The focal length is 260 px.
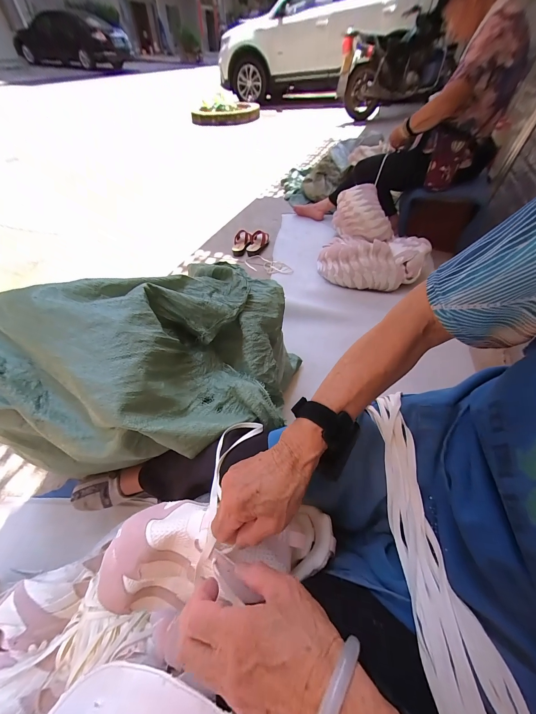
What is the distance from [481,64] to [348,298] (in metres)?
0.96

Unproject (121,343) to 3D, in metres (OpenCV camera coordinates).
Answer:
(-0.229, -0.022, 0.412)

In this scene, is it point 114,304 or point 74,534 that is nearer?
point 114,304

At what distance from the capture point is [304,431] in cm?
26.0

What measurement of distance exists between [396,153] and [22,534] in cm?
202.6

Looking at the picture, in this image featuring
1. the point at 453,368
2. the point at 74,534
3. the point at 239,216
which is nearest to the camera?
the point at 453,368

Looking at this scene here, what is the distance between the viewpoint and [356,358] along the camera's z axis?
28.3 centimetres

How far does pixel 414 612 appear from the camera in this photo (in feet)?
0.82

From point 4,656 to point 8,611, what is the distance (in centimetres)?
6.3

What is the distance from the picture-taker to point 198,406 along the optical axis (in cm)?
50.4

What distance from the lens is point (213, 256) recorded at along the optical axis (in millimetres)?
1521

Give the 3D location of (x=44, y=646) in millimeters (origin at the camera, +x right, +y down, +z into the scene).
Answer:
(-353, 458, 416)

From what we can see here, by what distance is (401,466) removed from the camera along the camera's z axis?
32.6 cm

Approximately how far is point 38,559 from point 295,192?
8.382ft

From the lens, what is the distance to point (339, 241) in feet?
4.16

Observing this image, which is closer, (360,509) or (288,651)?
(288,651)

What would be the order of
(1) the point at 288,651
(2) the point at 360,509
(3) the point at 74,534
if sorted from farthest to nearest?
(3) the point at 74,534
(2) the point at 360,509
(1) the point at 288,651

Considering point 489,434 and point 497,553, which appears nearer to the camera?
point 497,553

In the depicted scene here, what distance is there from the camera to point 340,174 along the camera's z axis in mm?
1802

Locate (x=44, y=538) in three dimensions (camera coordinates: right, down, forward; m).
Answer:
(-0.531, 0.430, 0.624)

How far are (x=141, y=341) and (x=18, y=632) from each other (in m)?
0.48

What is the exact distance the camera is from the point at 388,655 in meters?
0.23

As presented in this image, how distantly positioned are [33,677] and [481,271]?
31.01 inches
